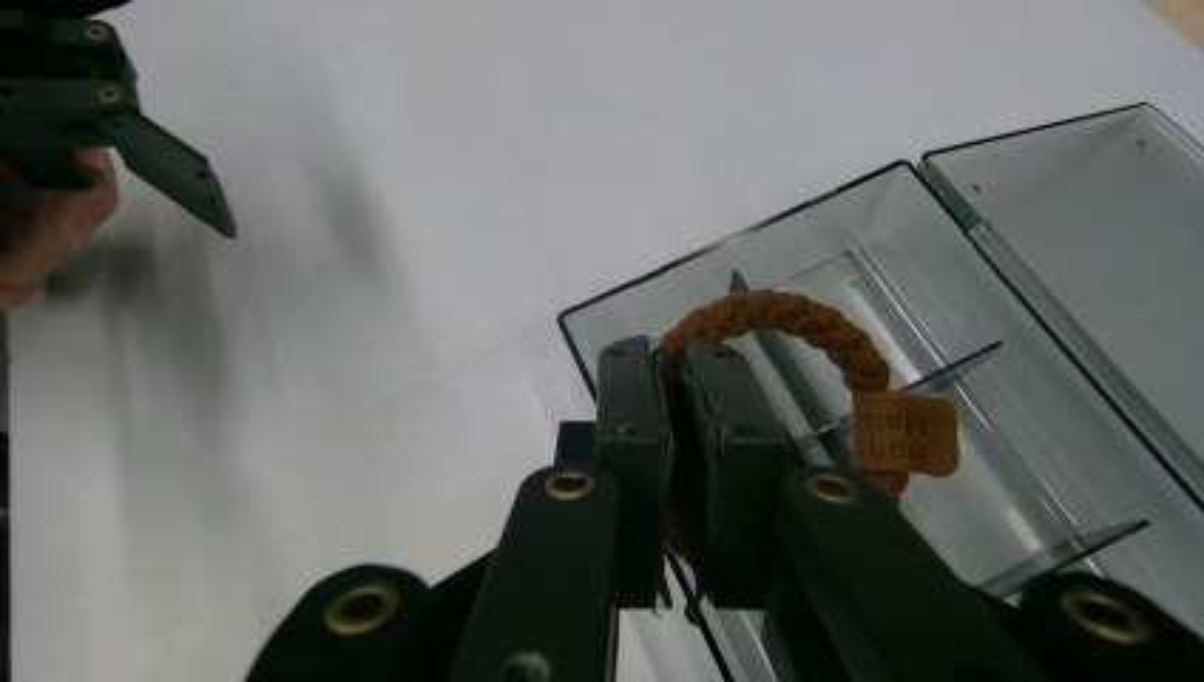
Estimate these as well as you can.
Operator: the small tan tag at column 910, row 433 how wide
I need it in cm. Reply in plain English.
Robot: Roughly 1.3 centimetres.
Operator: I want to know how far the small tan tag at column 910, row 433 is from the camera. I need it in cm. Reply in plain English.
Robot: Somewhere near 8.6 centimetres.
